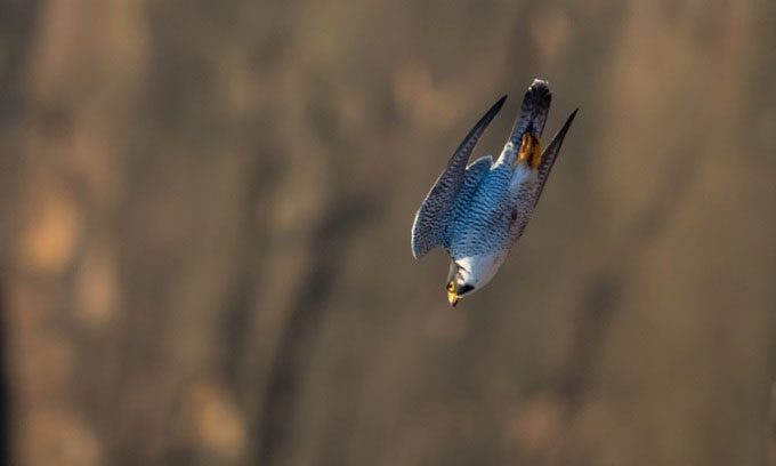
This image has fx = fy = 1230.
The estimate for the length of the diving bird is 40 cm.
